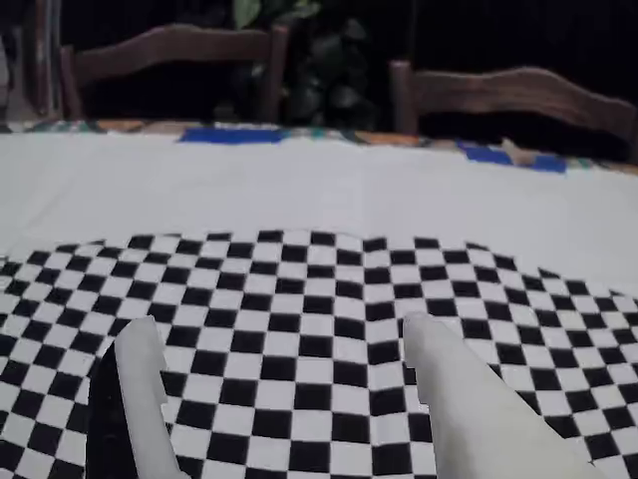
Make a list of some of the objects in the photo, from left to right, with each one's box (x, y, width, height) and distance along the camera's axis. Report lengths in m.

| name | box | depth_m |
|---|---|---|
| black white checkered cloth | [0, 231, 638, 248] | 0.310 |
| white tablecloth | [0, 134, 638, 162] | 0.491 |
| wooden chair | [60, 24, 228, 99] | 0.765 |
| green leafy plant | [233, 0, 144, 130] | 1.018 |
| wooden chair | [390, 61, 248, 102] | 0.679 |

